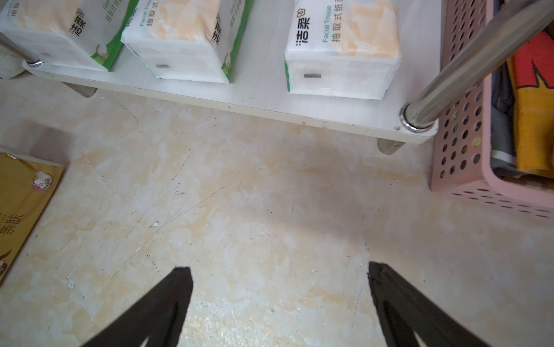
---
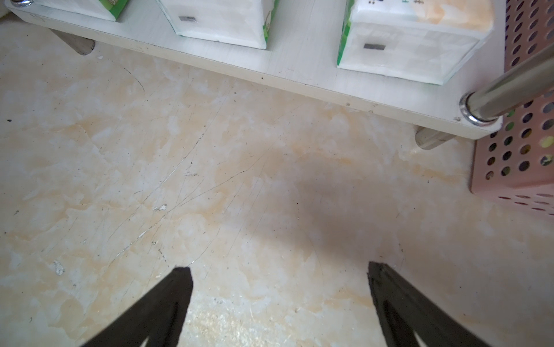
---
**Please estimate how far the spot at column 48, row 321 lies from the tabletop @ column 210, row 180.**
8.0in

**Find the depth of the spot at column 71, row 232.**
8.5in

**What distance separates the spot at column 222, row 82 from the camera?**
10.1in

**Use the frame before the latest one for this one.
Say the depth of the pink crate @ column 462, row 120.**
7.8in

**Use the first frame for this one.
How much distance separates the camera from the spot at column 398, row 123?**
7.3in

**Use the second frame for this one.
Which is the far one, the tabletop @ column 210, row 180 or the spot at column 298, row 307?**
the tabletop @ column 210, row 180

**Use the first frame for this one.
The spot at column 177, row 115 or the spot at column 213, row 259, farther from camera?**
the spot at column 177, row 115

